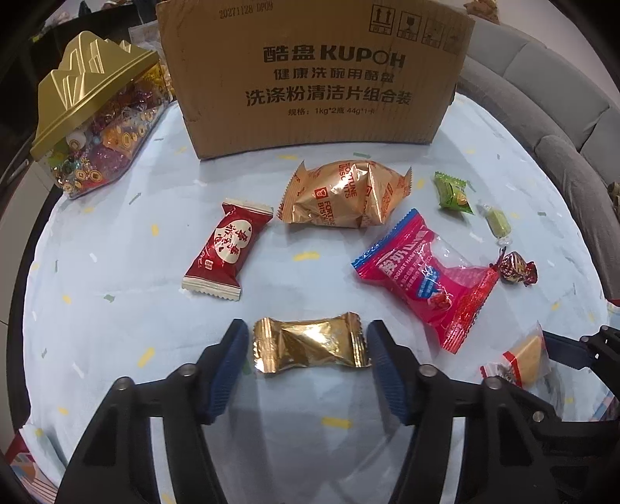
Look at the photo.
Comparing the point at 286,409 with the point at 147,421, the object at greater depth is the point at 286,409.
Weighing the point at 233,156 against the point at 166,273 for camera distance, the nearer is the point at 166,273.
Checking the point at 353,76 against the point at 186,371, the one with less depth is the point at 186,371.
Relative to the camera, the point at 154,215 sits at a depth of 15.7 centimeters.
